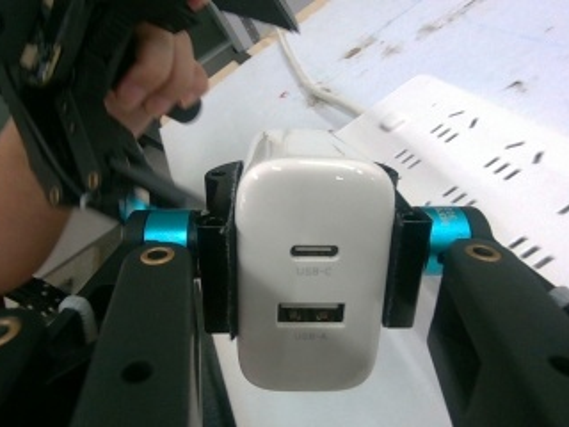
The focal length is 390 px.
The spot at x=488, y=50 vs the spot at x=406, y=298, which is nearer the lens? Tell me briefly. The spot at x=406, y=298 is in front.
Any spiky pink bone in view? No
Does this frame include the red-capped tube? No
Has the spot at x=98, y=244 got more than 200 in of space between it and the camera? No
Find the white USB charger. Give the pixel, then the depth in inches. x=315, y=267, 3 in
